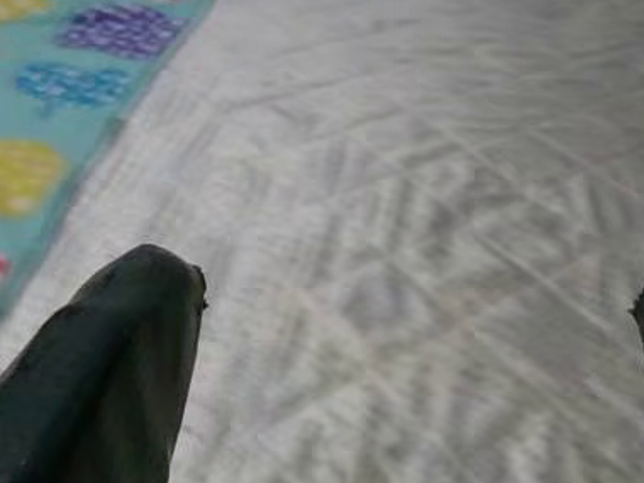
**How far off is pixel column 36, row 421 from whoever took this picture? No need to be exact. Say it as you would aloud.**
six centimetres

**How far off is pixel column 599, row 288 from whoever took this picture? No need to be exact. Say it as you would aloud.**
sixty-one centimetres

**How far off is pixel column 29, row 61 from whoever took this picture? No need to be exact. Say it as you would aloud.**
eighty-four centimetres

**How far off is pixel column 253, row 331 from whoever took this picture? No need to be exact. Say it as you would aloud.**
fifty-five centimetres

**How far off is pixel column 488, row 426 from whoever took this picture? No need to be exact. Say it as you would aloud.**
fifty centimetres

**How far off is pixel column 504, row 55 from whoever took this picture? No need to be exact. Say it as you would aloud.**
ninety-five centimetres

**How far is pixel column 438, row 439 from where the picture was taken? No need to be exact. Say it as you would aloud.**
forty-nine centimetres

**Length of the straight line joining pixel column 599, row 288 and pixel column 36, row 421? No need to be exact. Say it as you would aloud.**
sixty-two centimetres

